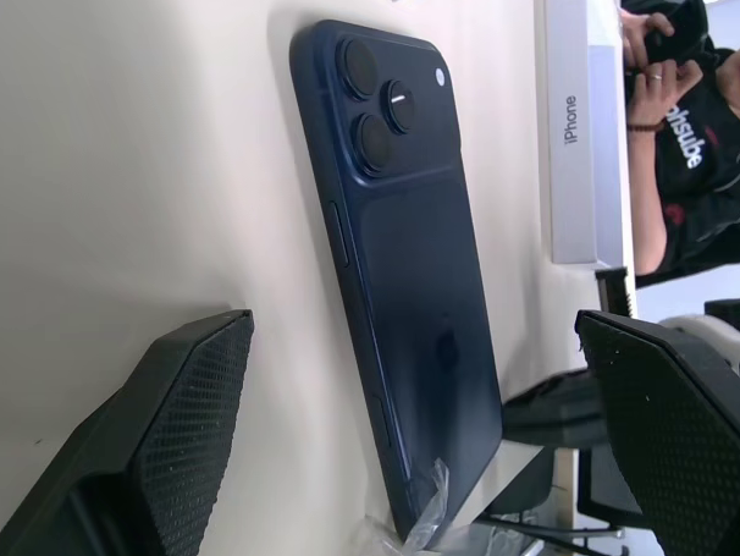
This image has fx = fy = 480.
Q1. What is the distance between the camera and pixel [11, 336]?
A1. 6.9 centimetres

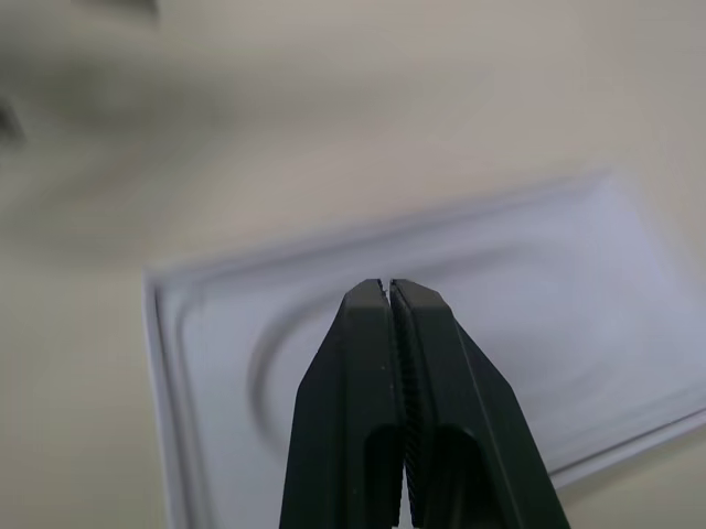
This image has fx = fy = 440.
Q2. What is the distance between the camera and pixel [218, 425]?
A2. 12.2 centimetres

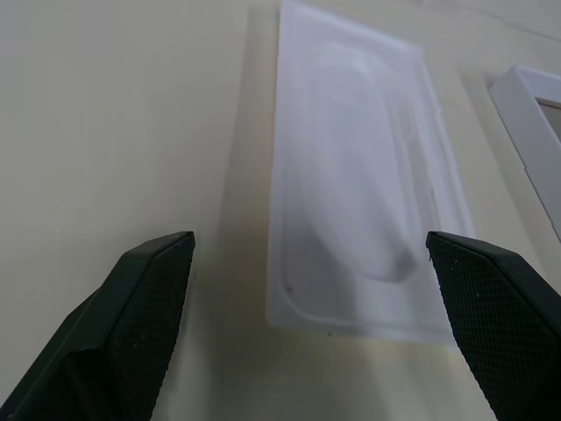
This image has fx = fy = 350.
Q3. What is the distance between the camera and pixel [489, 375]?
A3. 7.2 centimetres

